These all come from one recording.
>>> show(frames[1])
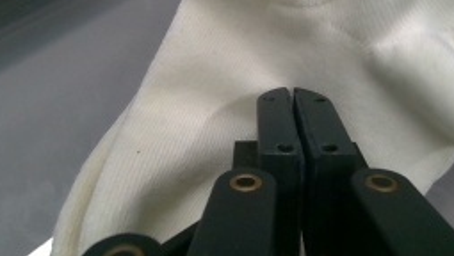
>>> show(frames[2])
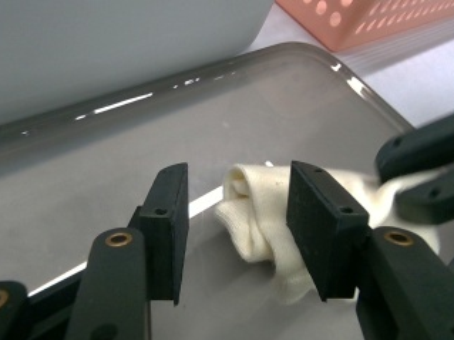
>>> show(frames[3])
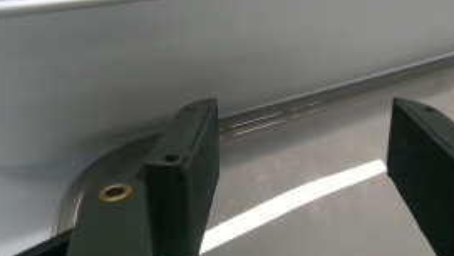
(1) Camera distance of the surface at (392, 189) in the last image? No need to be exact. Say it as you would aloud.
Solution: six inches
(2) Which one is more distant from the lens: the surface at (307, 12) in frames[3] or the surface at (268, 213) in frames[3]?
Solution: the surface at (268, 213) in frames[3]
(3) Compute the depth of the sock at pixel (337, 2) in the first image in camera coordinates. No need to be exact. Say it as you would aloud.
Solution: three inches
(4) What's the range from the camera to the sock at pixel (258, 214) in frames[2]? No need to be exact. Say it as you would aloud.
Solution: four inches
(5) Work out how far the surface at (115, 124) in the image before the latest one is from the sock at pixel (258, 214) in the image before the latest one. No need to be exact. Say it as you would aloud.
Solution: three inches
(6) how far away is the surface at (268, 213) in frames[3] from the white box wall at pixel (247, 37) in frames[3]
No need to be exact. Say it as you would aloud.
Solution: three inches
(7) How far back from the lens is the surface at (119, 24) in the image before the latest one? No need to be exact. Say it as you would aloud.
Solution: five inches
